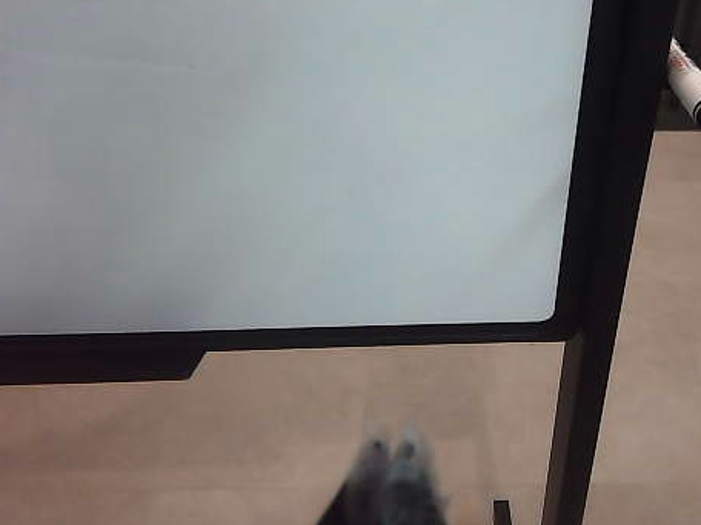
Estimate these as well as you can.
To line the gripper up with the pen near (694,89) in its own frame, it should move 11.1 cm right and 4.7 cm down.
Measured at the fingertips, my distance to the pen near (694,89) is 26.0 cm.
